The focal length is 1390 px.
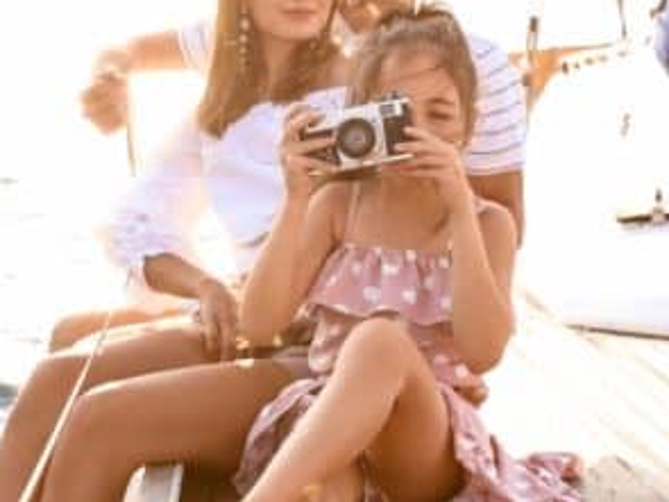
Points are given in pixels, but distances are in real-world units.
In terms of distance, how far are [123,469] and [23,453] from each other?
260 mm

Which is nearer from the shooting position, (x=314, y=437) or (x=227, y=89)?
(x=314, y=437)

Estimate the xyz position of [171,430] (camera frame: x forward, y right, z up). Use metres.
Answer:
(2.46, -0.29, -0.32)

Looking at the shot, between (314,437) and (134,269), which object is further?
(134,269)

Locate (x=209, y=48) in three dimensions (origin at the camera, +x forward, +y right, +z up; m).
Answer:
(3.09, -0.28, 0.45)

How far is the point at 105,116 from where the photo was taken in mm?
3086

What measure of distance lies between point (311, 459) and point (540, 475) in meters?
0.74

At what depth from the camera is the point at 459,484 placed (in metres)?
2.58

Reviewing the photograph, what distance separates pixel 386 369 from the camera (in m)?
2.21

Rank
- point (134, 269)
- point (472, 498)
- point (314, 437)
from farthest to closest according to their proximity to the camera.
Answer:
point (134, 269), point (472, 498), point (314, 437)

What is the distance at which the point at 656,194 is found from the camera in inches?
199

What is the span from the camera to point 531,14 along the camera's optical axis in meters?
5.74

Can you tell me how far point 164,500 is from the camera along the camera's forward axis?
2.42 metres

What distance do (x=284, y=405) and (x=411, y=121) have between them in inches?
21.3

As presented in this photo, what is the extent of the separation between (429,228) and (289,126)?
0.34 meters

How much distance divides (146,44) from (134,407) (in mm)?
1184

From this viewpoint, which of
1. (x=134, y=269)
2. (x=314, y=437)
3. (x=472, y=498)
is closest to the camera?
(x=314, y=437)

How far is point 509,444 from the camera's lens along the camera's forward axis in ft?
10.8

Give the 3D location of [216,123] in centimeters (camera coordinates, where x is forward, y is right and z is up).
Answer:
(298, -25, 27)

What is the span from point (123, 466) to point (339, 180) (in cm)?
64

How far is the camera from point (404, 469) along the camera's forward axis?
245cm

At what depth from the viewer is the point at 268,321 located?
2558mm

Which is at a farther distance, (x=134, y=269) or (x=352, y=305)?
(x=134, y=269)
